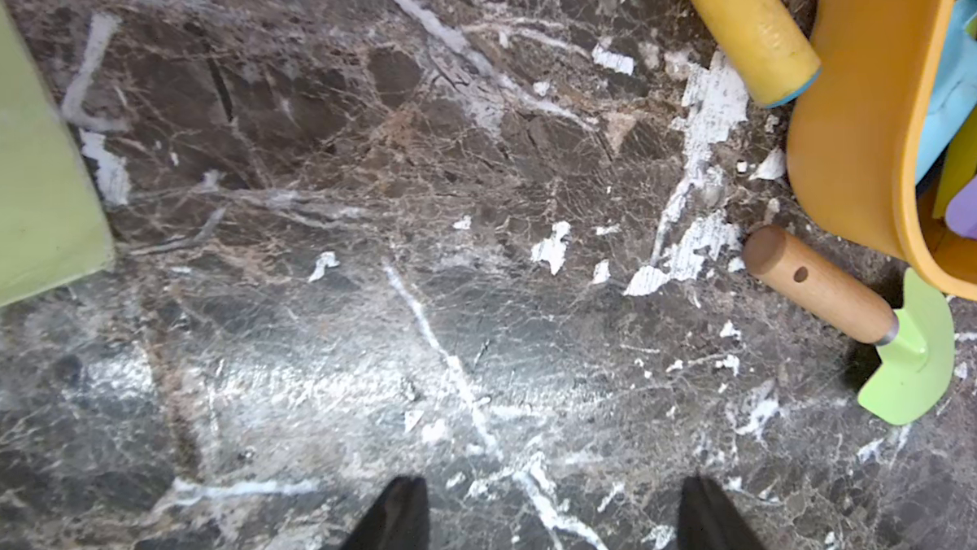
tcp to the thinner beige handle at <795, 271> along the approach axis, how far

12.8 cm

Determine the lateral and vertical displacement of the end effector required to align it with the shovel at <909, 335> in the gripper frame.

right: 18.2 cm, down: 9.6 cm

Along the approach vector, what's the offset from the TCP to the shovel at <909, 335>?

15.6 cm

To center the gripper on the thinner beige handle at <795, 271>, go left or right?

right

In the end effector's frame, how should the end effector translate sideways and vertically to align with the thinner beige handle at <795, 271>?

right: 10.2 cm, down: 4.1 cm

